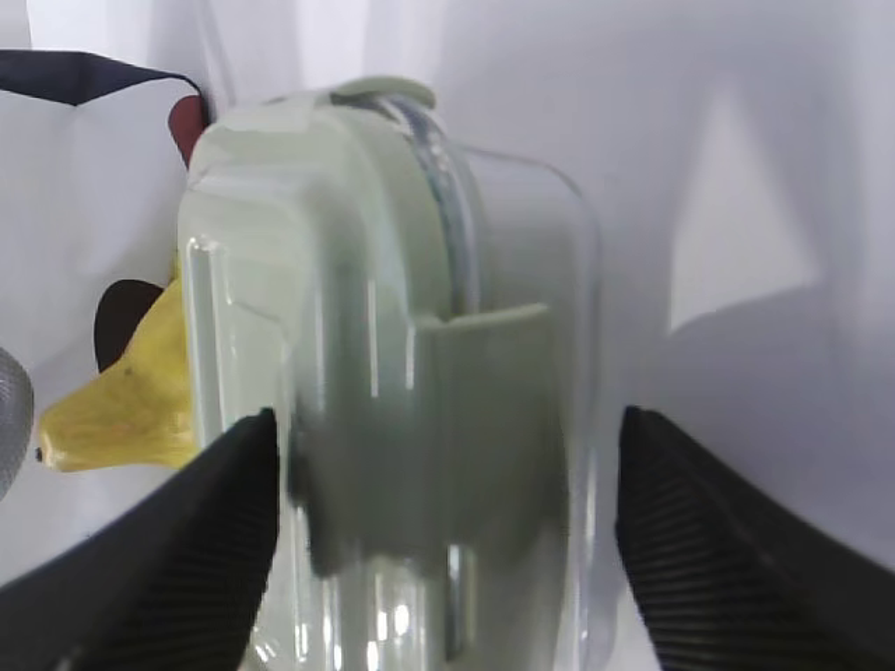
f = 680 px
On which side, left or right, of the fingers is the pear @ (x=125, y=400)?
Left, as far as I can tell.
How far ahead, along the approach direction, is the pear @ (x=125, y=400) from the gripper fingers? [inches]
Around 3.5 in to go.
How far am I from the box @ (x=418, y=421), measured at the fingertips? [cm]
Roughly 2.6 cm.
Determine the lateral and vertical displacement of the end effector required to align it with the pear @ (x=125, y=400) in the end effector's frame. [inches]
You'd move 3.9 in to the left and 1.7 in down.
